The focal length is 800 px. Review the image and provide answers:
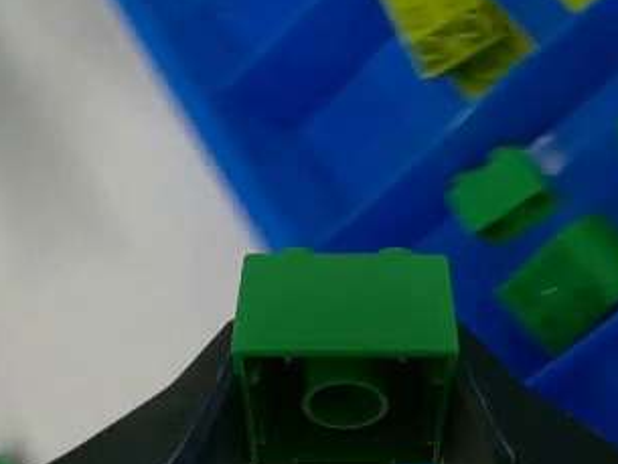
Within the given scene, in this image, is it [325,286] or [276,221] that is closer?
[325,286]

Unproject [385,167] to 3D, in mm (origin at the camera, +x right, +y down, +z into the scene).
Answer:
(33, -28, 341)

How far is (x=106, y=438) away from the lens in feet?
0.305

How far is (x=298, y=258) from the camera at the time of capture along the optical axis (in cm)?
12.3

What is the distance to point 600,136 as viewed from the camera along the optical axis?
29.7cm

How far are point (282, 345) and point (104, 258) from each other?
327mm

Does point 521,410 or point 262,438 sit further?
point 262,438

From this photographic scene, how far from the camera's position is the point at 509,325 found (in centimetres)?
30.2

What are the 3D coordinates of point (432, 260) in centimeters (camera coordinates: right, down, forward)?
(1.9, 0.4, 12.3)

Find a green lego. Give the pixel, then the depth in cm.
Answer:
(347,313), 11.6 cm

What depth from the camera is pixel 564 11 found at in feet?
1.025

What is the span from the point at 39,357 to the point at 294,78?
0.215 meters

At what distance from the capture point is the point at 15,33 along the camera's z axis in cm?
49.2

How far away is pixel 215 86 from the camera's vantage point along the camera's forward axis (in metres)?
0.321

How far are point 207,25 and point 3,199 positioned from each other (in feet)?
0.575

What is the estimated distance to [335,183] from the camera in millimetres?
352

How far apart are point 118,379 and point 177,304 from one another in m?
0.050

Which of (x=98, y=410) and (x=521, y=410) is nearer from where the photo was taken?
(x=521, y=410)
